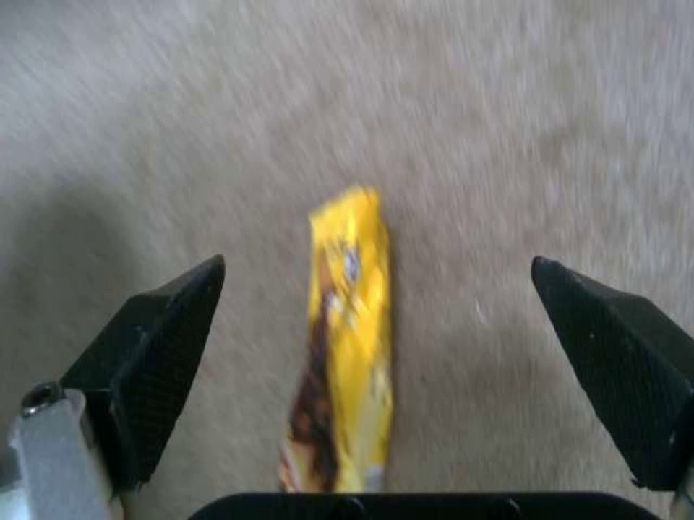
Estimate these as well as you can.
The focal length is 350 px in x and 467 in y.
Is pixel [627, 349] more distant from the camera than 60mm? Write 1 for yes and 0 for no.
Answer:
1
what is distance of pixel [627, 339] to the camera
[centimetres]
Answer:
It's about 8.3cm away.
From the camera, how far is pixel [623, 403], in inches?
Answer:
Somewhere near 3.3in.
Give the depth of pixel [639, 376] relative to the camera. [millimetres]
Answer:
Its depth is about 80mm.
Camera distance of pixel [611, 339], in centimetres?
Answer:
Pixel [611, 339] sits about 8.8cm away.
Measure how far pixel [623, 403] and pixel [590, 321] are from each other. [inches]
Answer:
I'd say 0.7in.
